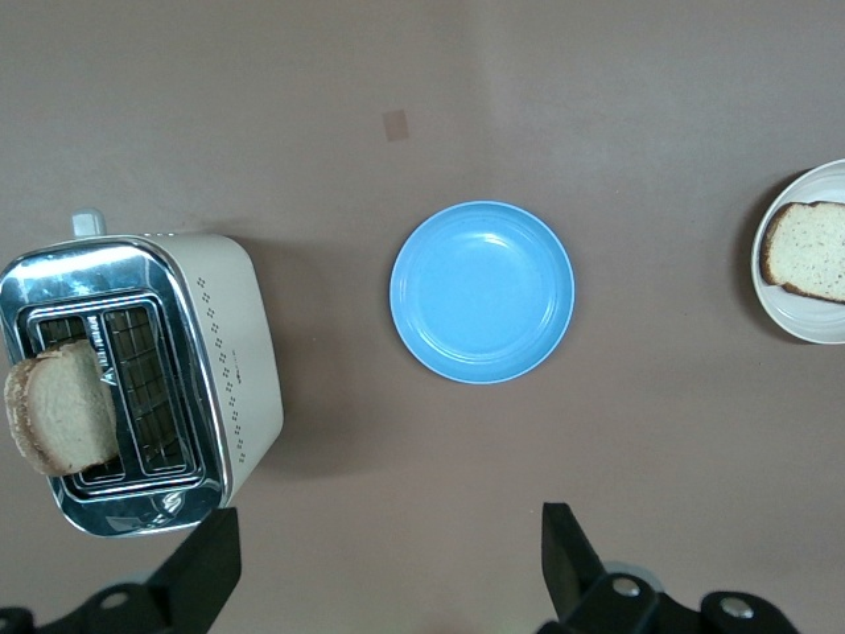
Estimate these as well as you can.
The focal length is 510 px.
Query: Not the length, the width: how wide is the blue plate in millimetres?
Result: 200mm
Query: Depth reading at the toaster in millimetres?
Result: 394mm
Query: I'm curious how long the slice located at (60, 406) is. [millimetres]
Result: 94mm
